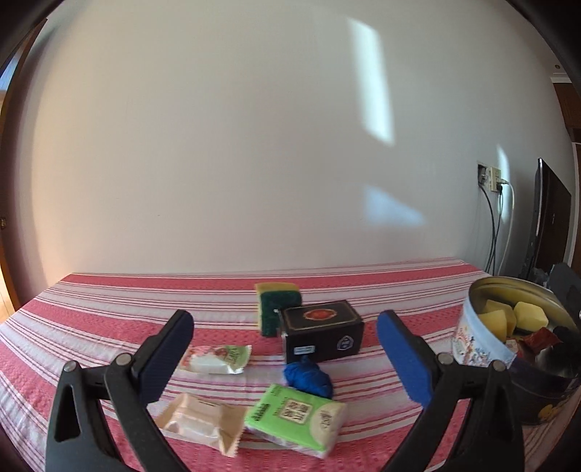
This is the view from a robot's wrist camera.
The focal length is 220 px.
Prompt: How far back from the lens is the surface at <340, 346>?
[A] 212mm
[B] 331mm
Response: A

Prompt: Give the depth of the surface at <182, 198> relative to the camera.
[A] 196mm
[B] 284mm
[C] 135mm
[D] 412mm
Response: D

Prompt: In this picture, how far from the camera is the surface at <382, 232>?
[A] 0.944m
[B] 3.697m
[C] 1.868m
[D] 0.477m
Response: D

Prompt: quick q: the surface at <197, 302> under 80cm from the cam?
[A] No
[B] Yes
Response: B

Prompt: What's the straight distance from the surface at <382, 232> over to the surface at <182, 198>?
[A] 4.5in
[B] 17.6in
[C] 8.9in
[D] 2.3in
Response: B

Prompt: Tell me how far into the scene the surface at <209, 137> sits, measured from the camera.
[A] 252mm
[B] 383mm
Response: B

